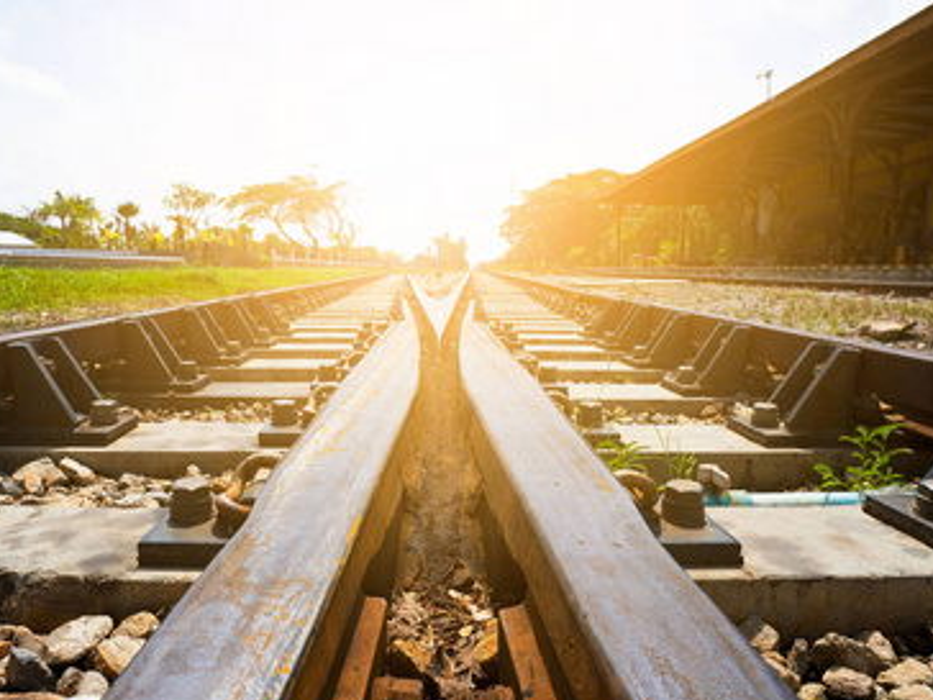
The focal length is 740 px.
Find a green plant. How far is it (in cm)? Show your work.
Position in the image: (865, 462)
Endpoints: (824, 488), (900, 426)
Size in pixels = √((900 − 824)² + (488 − 426)²) = 98 px
Physical size ≈ 11.4 cm
Distance from the camera = focal length × physical size / size in pixels = 740 × 11.4 / 98 = 86.1 cm
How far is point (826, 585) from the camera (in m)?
0.619
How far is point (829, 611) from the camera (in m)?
0.622
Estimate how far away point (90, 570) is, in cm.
62.5
